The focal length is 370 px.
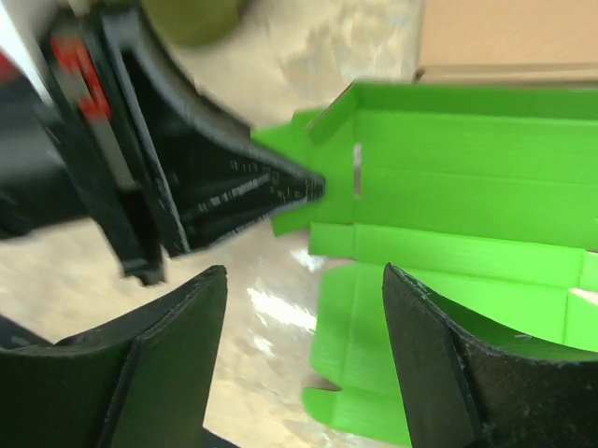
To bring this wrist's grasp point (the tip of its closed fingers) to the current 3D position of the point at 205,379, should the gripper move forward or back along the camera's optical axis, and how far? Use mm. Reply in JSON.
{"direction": "back", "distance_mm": 33}

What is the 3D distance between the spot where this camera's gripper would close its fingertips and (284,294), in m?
0.104

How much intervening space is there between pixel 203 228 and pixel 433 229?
128 mm

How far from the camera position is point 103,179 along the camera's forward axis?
12.2 centimetres

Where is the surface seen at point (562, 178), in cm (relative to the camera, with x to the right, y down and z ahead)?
(12.0, -2.4, 17.0)

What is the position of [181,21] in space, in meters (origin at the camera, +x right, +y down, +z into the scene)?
(-0.082, -0.138, 0.240)

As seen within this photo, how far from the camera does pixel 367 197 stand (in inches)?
8.09

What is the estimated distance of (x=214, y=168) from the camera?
6.31 inches

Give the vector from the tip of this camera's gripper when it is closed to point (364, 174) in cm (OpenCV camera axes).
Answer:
(3.2, -4.7, 4.4)

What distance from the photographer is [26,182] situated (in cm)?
12.3

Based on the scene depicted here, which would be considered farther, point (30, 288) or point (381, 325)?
point (30, 288)

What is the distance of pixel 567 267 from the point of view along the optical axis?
0.199 m

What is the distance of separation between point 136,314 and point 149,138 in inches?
2.52

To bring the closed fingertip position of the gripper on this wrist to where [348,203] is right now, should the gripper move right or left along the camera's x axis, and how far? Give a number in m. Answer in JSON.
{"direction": "right", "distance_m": 0.026}

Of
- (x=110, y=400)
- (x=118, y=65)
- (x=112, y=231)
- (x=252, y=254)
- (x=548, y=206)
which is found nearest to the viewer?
(x=110, y=400)

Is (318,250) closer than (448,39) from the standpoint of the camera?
No

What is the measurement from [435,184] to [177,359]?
0.148m

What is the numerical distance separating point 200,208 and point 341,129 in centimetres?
7.6

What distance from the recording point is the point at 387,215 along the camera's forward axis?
213 millimetres

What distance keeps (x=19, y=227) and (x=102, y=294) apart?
180 millimetres

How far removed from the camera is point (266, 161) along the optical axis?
6.60 inches

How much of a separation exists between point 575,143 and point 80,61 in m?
0.188

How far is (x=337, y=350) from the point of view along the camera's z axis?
23.2 centimetres

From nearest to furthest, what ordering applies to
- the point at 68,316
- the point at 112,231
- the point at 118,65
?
1. the point at 118,65
2. the point at 112,231
3. the point at 68,316

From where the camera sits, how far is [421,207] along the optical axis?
202 mm

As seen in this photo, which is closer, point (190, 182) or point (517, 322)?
point (190, 182)

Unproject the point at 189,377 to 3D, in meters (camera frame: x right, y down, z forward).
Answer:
(-0.033, 0.041, 0.102)
